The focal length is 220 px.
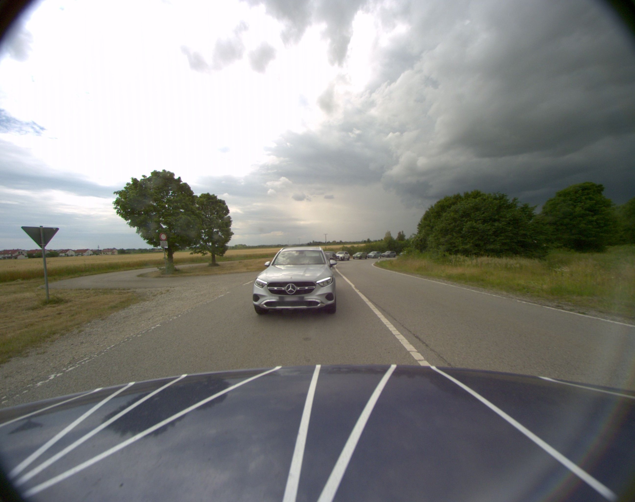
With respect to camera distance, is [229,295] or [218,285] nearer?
[229,295]

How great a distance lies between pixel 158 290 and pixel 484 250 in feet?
78.2

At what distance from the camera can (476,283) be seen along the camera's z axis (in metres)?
10.3

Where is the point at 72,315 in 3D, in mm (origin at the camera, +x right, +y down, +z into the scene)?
(-7549, 1908, 6838)

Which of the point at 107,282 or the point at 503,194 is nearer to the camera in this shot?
the point at 107,282

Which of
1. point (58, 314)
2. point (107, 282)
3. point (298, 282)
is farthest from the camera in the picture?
point (107, 282)

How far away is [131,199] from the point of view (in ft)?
50.8

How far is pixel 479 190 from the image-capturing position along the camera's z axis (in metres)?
28.7

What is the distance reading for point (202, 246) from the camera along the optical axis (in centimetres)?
2242

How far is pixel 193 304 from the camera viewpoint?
770cm

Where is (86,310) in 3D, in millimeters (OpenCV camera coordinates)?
(-7659, 1882, 7356)

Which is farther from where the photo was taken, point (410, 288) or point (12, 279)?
point (12, 279)

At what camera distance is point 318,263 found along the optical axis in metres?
8.02

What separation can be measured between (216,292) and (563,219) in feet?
166

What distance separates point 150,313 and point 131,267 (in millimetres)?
26502

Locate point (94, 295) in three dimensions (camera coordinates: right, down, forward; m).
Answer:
(-10.47, 1.95, 10.40)

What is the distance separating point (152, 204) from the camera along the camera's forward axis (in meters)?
16.6

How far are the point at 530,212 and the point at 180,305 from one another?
26881 mm

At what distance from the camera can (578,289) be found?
26.7 ft

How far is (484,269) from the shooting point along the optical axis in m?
12.9

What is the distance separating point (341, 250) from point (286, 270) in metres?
52.2

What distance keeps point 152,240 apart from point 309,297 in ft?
63.1

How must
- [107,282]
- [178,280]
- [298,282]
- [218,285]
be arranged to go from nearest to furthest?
1. [298,282]
2. [218,285]
3. [178,280]
4. [107,282]
